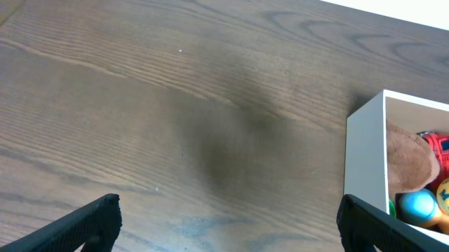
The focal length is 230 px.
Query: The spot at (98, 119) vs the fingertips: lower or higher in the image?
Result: Higher.
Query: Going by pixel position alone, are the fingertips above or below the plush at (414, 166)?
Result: Below.
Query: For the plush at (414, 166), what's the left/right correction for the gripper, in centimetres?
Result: Right: 25.8 centimetres.
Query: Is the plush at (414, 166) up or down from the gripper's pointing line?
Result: Down.
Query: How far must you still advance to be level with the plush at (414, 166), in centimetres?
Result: 18.2 centimetres.
